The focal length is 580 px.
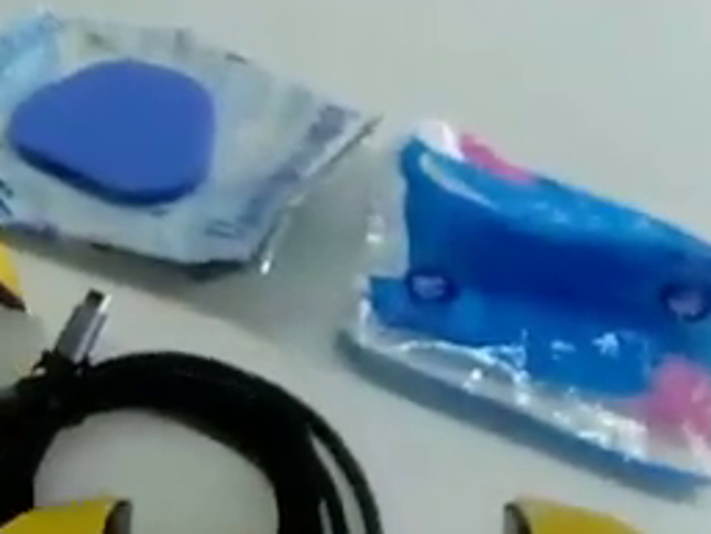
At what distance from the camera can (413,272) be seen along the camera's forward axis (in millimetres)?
186

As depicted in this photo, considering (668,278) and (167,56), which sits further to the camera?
(167,56)

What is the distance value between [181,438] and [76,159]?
131mm

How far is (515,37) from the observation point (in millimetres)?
324

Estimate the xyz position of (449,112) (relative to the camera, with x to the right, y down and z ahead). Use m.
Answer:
(0.045, -0.073, 0.269)

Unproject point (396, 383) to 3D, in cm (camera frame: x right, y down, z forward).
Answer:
(1.3, 3.5, 17.7)

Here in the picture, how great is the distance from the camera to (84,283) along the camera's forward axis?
0.197 metres

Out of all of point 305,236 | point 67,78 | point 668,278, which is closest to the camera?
point 668,278

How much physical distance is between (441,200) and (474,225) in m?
0.013

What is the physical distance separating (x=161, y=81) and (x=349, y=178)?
0.331 feet

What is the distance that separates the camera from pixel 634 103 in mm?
286

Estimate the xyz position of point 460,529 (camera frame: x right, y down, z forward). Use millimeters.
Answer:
(30, 72, 148)

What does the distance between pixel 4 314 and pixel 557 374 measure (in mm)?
190

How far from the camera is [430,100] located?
0.903 feet

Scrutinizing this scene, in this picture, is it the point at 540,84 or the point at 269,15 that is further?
the point at 269,15

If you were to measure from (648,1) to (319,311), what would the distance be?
0.383 meters

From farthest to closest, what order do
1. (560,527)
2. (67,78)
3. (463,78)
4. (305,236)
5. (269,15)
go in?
(269,15), (463,78), (67,78), (305,236), (560,527)

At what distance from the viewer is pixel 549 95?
0.284 m

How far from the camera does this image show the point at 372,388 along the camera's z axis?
6.92 inches

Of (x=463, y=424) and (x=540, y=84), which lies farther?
(x=540, y=84)

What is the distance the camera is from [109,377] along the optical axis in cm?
15.9

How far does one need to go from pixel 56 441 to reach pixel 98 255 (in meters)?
0.076

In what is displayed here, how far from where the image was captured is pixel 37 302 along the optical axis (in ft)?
0.624
